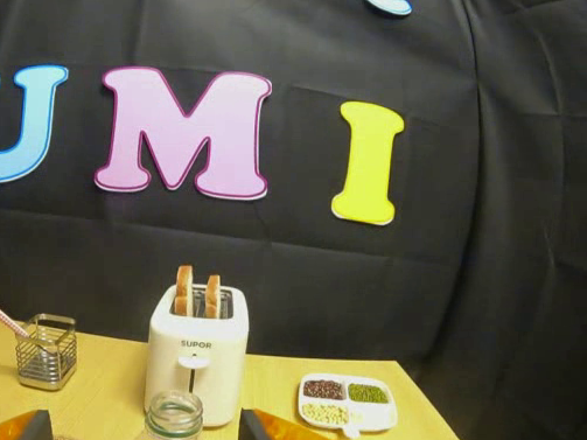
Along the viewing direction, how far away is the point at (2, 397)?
360mm
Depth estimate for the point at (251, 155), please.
773mm
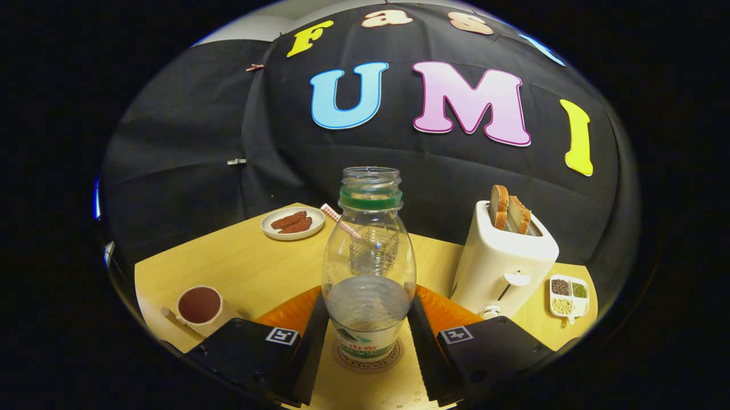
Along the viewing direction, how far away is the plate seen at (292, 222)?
560mm
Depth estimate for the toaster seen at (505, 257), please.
164mm
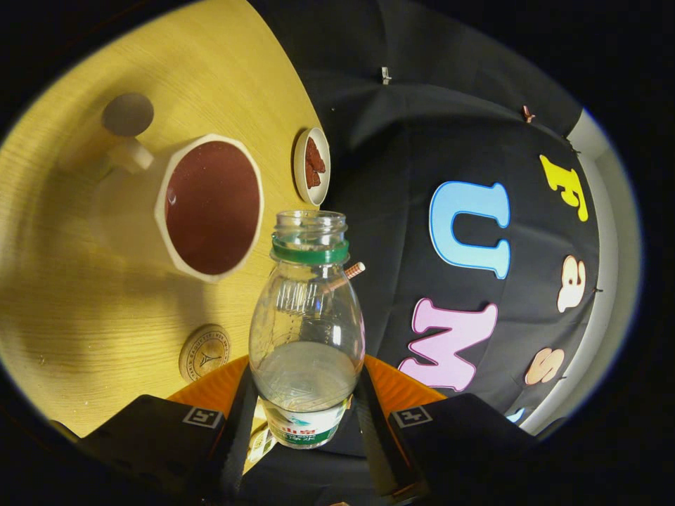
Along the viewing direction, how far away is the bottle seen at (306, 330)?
88mm
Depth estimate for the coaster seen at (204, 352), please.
232mm
